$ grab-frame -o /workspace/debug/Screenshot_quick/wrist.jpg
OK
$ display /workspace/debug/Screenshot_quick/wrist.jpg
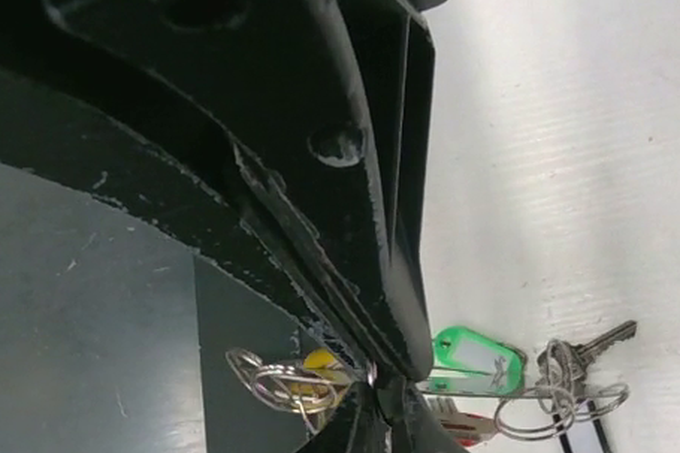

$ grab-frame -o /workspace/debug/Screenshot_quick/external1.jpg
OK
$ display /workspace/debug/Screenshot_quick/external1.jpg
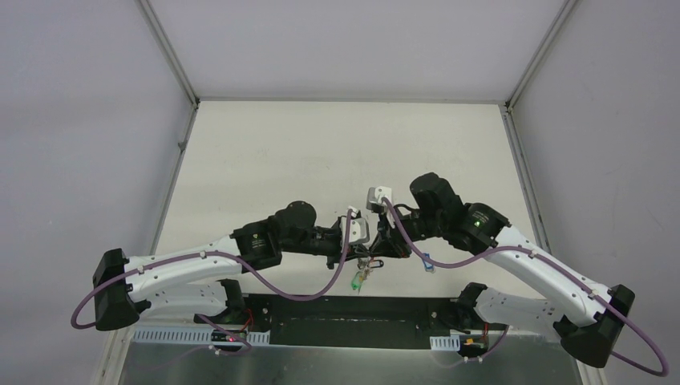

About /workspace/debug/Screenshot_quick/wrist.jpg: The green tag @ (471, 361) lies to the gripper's right.
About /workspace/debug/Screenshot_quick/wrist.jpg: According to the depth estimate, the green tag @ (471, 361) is 0.34 m from the camera.
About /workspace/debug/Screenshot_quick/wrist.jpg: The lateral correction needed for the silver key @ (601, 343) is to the right.
